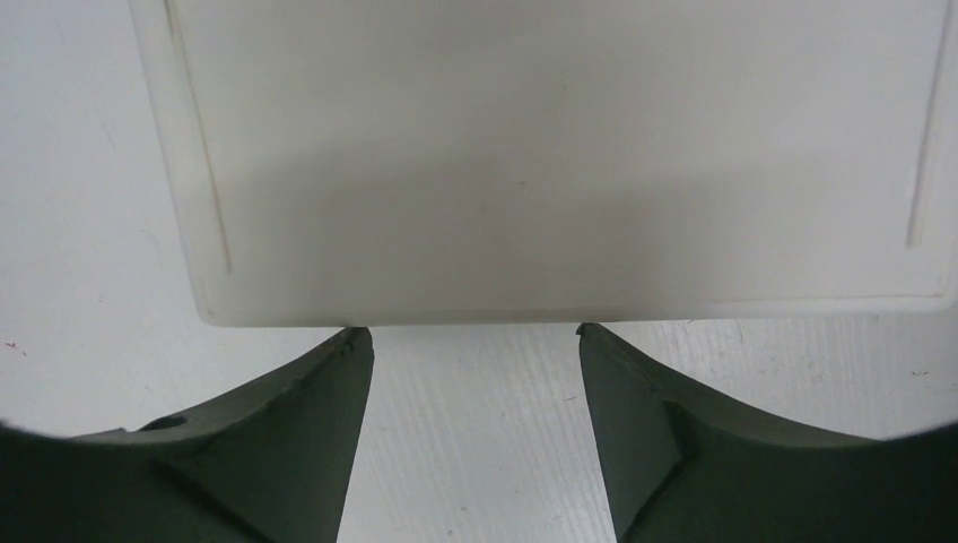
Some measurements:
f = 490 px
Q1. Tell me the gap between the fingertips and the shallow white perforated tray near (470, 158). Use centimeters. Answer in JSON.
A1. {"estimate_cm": 5.4}

